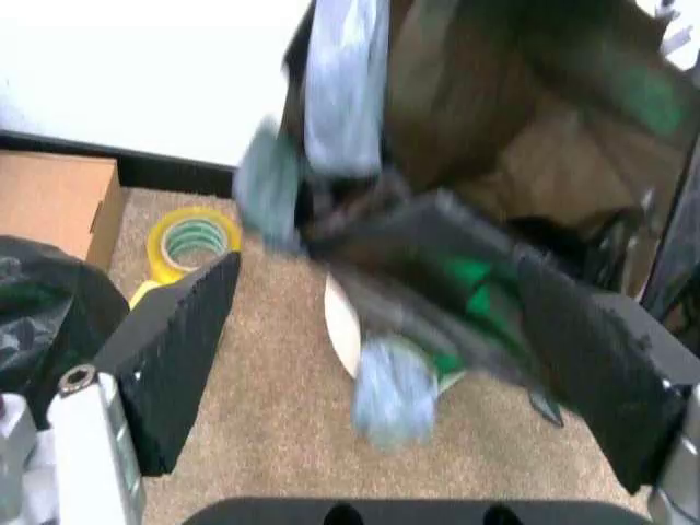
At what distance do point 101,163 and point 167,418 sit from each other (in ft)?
1.861

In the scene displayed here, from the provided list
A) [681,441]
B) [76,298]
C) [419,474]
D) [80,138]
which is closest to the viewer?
[681,441]

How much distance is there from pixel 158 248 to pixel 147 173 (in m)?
0.160

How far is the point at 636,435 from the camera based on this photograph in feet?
0.257

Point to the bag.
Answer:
(438, 275)

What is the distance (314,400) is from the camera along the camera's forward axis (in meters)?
0.455

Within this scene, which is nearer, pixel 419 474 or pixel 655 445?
pixel 655 445

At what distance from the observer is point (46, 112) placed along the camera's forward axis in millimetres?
519

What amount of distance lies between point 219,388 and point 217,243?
17.7 centimetres

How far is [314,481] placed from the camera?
1.309 ft

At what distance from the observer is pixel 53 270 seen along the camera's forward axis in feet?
0.968

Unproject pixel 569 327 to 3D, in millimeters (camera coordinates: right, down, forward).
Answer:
(62, 13, 99)

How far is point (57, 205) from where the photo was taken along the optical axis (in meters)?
0.460

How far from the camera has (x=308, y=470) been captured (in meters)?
0.404

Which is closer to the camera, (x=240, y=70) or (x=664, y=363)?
(x=664, y=363)

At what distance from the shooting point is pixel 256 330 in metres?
0.494

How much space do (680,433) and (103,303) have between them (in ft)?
1.296

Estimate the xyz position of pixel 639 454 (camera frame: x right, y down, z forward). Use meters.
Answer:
(0.064, 0.031, 0.077)
